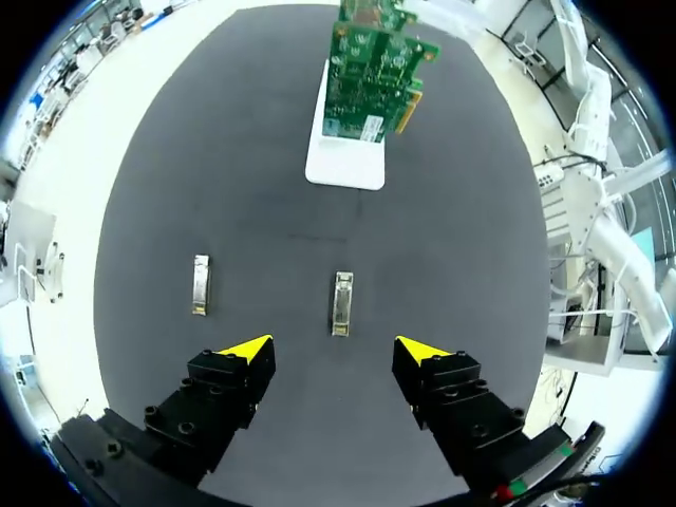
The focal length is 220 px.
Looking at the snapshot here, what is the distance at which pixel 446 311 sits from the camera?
208mm

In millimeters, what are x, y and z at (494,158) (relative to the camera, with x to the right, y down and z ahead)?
(234, -149, 253)

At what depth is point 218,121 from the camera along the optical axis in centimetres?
21.0

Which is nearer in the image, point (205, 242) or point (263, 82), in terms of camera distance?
point (205, 242)

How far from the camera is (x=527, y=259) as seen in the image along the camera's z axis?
0.235 m

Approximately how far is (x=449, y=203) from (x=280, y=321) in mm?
218

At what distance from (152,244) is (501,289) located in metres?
0.412

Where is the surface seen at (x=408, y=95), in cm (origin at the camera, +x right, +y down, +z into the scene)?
(4.9, -11.6, 12.3)

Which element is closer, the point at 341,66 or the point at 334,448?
the point at 341,66

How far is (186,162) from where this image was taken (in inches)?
7.80

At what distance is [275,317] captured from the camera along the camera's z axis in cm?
18.8

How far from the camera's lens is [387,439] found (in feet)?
0.588

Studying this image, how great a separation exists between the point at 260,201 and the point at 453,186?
218 millimetres

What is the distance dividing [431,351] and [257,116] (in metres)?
0.286

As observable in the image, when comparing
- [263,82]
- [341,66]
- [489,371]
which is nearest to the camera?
[341,66]

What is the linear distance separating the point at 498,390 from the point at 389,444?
0.161 meters

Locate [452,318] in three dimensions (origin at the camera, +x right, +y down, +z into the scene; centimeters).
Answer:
(11.9, 6.5, 20.8)

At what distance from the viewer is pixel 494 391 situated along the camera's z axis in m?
0.201

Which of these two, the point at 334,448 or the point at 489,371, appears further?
the point at 489,371

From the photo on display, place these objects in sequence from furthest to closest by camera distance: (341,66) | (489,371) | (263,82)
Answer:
1. (263,82)
2. (489,371)
3. (341,66)

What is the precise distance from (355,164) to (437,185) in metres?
0.098

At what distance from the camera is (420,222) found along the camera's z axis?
0.718 ft

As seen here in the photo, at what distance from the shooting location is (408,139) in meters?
0.234
